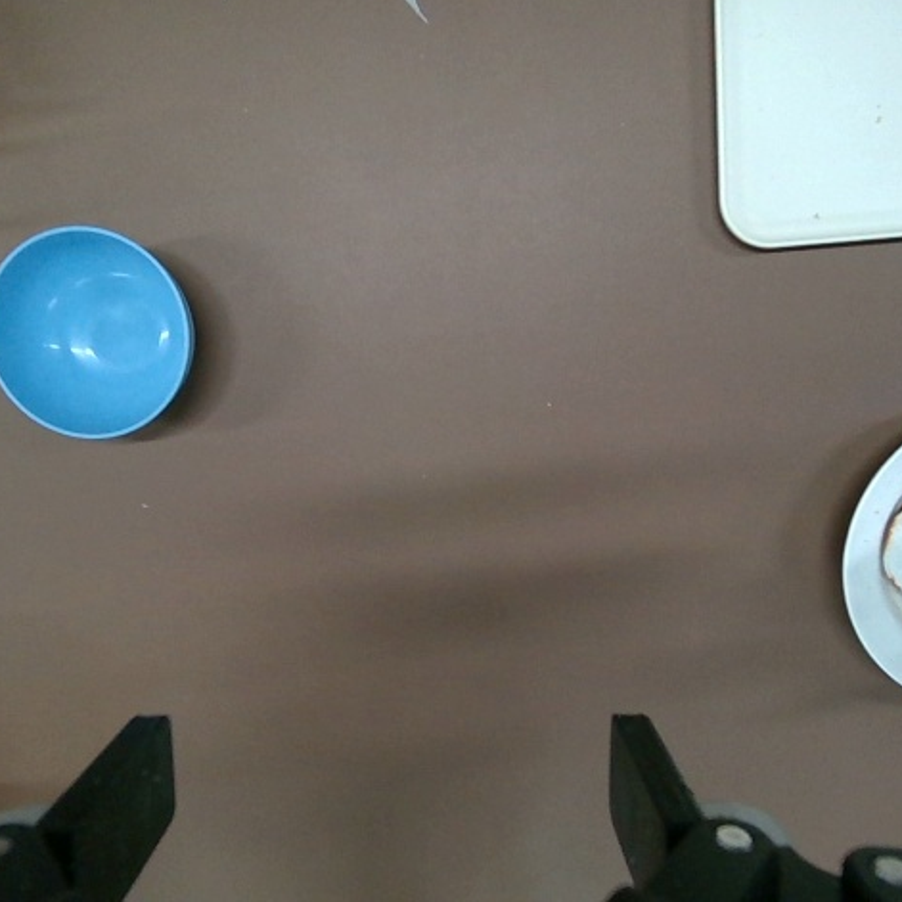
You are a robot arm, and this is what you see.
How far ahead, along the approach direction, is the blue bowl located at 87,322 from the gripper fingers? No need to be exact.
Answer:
36cm
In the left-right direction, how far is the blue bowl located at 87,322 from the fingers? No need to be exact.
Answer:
23cm to the left
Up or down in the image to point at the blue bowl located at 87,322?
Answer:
up
